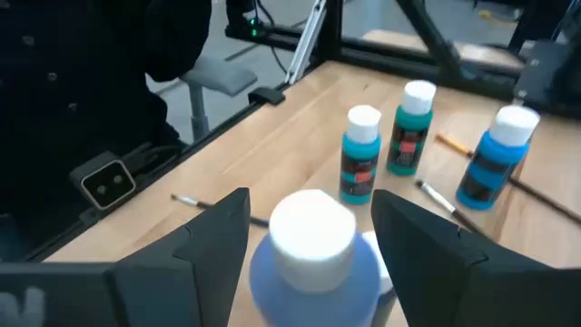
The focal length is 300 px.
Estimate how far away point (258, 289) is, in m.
0.107
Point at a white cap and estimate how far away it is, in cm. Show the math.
Location: (311, 221)
Edge pixels: (312, 190), (312, 292)
Size in pixels = 292 - 190 = 102 px
Real size ≈ 3.3 cm
Depth = focal length * real size / size in pixels = 300 * 3.3 / 102 = 9.7 cm
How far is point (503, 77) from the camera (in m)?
0.423
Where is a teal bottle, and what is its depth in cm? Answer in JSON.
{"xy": [414, 113], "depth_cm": 27.3}
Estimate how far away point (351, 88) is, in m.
0.472
